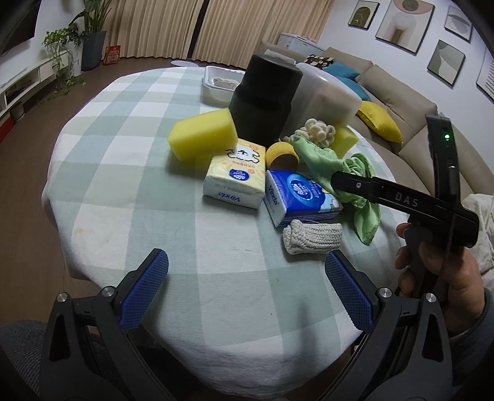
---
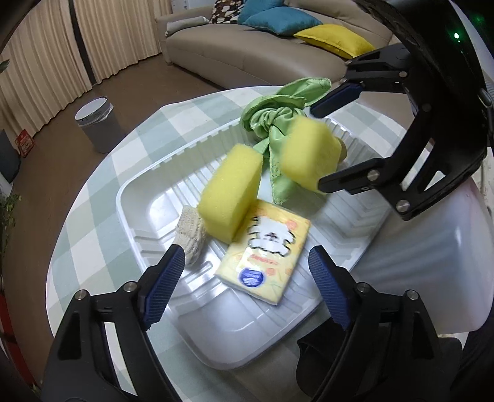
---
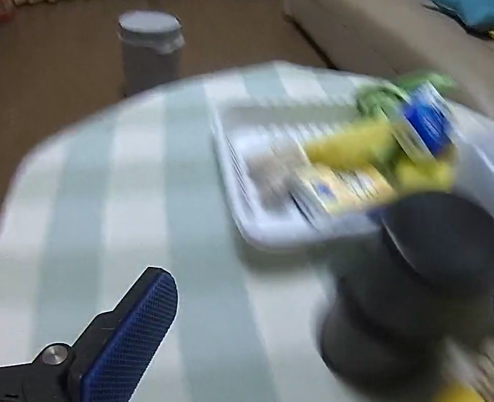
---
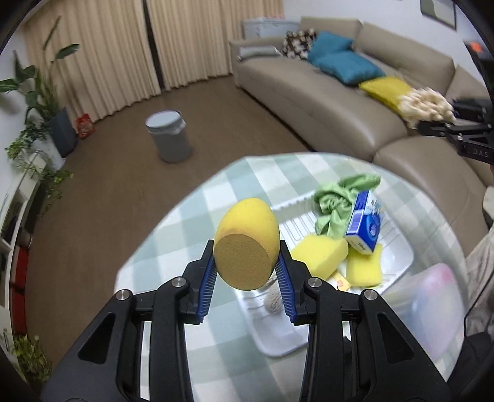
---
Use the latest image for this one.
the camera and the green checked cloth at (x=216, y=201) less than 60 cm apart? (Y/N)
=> Y
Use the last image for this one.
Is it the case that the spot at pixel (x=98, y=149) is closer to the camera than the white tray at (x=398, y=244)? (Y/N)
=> N
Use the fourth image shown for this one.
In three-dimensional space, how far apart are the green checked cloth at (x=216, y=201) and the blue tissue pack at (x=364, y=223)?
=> The distance is about 24.4 cm.
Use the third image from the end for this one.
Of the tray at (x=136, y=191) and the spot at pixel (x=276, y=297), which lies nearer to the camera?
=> The spot at pixel (x=276, y=297) is closer.
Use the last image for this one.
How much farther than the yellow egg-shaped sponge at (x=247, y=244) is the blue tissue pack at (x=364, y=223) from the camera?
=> 11.4 cm, approximately.
